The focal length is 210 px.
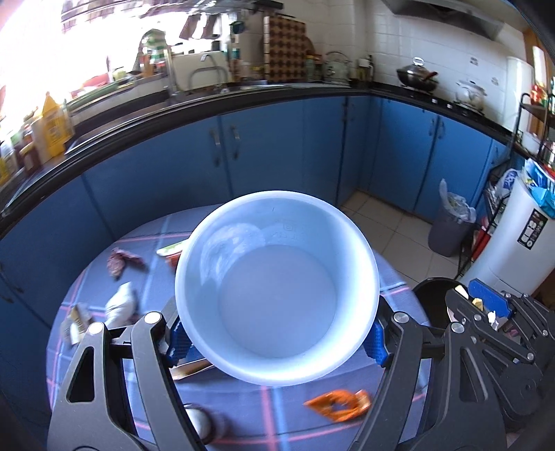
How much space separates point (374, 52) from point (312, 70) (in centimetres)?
64.0

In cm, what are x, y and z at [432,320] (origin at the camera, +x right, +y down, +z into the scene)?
(38.3, 23.8, 38.6)

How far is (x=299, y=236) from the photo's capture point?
115mm

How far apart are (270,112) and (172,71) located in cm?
50.7

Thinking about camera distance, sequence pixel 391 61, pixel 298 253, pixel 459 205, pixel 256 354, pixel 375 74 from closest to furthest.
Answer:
pixel 256 354 → pixel 298 253 → pixel 459 205 → pixel 391 61 → pixel 375 74

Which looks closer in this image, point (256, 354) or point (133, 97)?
point (256, 354)

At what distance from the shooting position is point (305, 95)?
2.327 ft

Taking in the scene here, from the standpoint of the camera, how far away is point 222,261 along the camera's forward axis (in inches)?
4.22

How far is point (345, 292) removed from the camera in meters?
0.100

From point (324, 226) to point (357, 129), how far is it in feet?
4.071

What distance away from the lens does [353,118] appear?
103.7cm

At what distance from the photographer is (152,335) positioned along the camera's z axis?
0.063 m

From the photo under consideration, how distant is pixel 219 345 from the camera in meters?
0.076

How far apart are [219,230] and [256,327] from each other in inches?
2.11

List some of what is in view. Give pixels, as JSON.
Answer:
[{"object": "desk", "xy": [242, 416]}]

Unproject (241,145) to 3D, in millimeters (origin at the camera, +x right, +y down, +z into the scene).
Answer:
(-105, -233, 605)

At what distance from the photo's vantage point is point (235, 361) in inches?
2.72

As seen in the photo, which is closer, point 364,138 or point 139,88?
point 139,88
